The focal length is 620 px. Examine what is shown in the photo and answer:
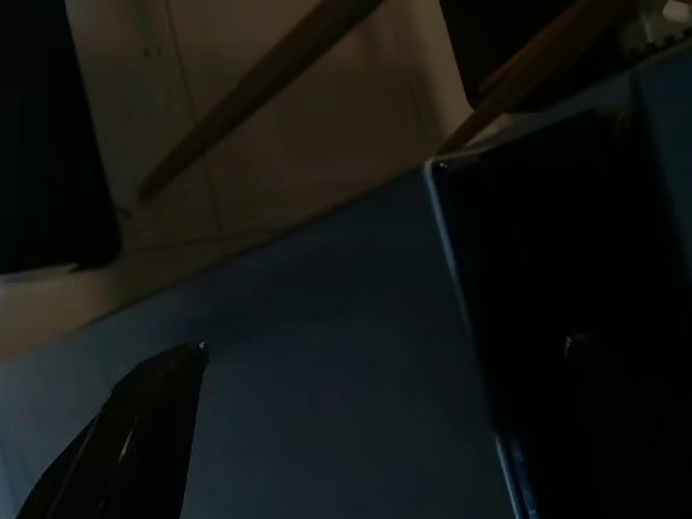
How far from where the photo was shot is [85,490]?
2.79 inches

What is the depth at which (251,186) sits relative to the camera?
1.023 m

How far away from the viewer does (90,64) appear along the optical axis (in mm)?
896

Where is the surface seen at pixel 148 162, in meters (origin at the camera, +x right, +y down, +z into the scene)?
(-0.301, -0.148, 0.925)

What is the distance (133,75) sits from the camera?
0.933 metres

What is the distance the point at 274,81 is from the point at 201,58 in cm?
42.5

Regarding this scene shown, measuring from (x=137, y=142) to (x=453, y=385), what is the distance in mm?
870

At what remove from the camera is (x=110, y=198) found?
0.883 meters

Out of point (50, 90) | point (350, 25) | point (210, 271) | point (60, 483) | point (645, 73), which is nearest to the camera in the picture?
point (60, 483)

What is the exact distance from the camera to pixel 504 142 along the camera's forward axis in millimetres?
142

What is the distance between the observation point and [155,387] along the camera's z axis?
0.089 m

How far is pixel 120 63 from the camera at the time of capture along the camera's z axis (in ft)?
3.035

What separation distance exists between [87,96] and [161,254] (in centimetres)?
25.4

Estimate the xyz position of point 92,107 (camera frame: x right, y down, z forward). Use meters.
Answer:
(-0.372, -0.223, 0.887)

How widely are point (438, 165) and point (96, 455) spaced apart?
3.96 inches

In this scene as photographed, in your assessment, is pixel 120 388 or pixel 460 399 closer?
pixel 120 388

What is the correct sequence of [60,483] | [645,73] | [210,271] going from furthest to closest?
[210,271]
[645,73]
[60,483]

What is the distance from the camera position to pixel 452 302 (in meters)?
0.144

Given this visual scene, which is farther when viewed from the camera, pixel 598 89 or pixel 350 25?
pixel 350 25

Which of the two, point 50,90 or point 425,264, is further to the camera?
point 50,90

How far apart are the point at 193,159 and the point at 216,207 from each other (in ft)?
0.581

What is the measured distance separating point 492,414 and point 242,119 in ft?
2.075

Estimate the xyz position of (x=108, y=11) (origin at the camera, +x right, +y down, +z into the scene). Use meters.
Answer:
(-0.365, -0.381, 0.928)
